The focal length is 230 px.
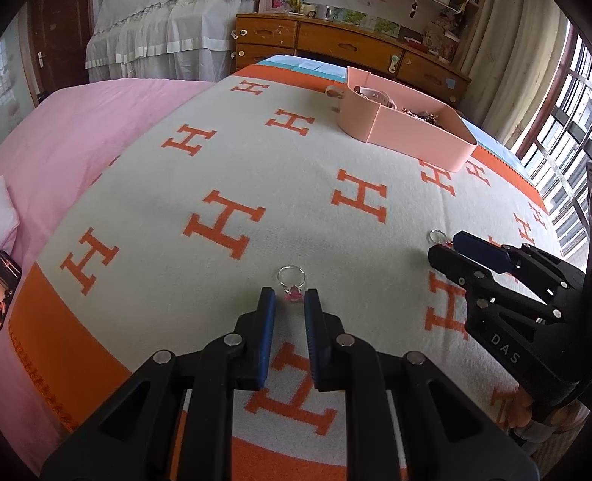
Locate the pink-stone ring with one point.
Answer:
[292, 283]

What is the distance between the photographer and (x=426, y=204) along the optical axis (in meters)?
0.189

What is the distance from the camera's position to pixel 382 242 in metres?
0.160

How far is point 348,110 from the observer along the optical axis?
215 millimetres

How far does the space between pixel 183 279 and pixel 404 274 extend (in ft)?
0.474

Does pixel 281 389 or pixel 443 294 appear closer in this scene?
pixel 281 389

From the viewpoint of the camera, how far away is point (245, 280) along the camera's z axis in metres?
0.134

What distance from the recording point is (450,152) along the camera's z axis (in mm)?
208

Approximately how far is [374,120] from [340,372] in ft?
0.734

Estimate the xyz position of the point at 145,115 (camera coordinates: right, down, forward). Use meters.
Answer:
(-0.387, -0.319, 0.441)

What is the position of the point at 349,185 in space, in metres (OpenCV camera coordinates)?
(0.045, -0.046, 0.187)

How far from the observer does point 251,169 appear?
0.601 ft

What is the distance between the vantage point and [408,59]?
70.9 cm

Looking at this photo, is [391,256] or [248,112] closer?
[391,256]

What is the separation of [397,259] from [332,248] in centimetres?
4.8

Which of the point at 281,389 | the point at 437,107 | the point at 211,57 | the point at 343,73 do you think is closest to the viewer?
the point at 281,389

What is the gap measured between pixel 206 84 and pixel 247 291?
0.679 metres

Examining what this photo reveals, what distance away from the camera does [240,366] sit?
67 millimetres
